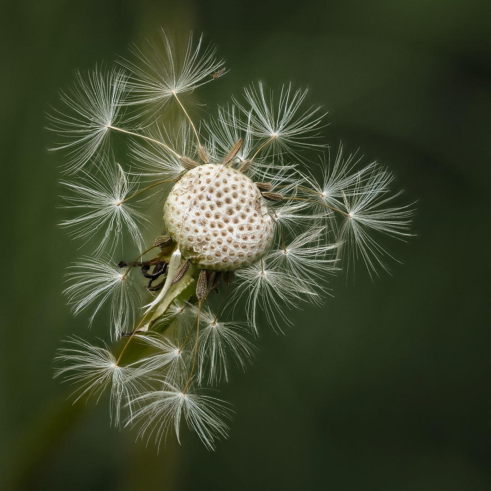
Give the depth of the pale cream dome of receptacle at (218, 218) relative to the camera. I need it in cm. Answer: 5.0
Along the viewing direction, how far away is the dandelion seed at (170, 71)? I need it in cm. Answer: 7.1
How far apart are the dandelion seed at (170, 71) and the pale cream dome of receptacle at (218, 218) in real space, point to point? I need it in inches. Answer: 1.2
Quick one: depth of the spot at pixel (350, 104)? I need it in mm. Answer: 79
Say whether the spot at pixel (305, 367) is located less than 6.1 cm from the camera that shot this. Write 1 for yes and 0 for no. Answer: 0
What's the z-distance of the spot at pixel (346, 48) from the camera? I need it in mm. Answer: 79
